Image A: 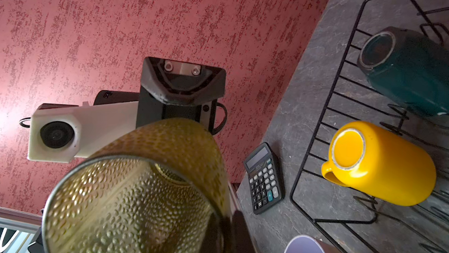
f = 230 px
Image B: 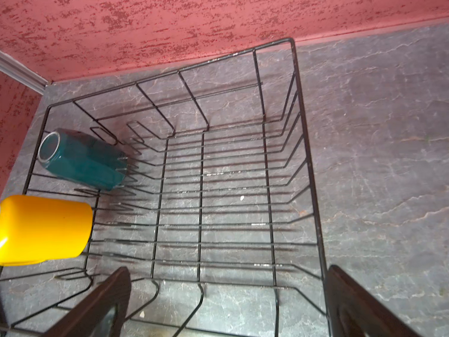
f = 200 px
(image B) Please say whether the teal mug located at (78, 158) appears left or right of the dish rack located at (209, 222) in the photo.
left

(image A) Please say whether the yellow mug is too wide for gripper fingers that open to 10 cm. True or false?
false

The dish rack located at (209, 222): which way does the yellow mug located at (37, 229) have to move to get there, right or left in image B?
right

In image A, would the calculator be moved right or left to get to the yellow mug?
right

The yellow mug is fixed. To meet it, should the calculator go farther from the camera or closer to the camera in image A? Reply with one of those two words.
closer

